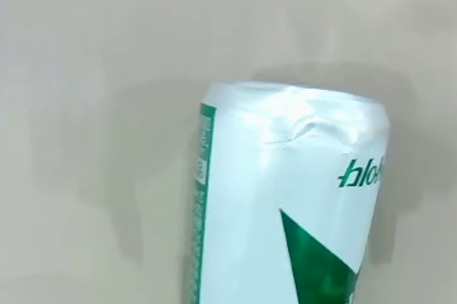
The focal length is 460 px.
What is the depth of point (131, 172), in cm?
15.8
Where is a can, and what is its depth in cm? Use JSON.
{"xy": [290, 170], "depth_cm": 10.7}
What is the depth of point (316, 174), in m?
0.108
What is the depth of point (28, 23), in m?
0.138
